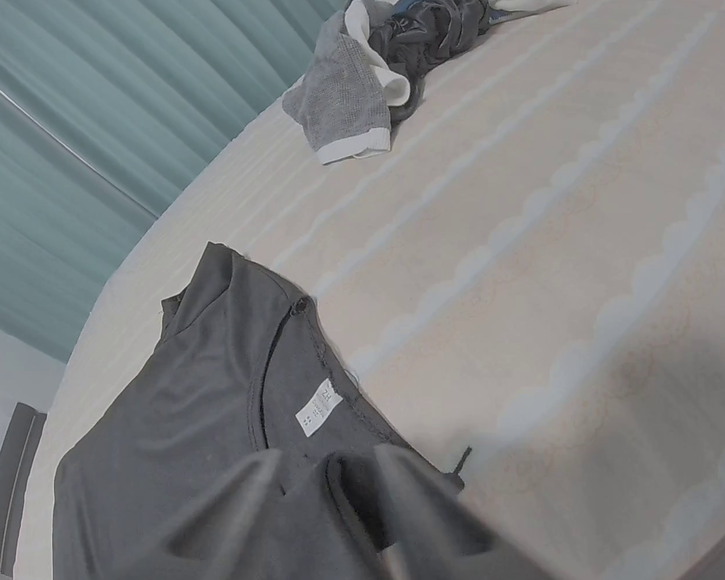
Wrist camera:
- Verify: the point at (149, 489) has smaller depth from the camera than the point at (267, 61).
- Yes
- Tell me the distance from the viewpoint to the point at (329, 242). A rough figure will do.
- Roughly 10 in
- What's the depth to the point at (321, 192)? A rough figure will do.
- Roughly 13 in
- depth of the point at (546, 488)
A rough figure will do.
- Roughly 4 in
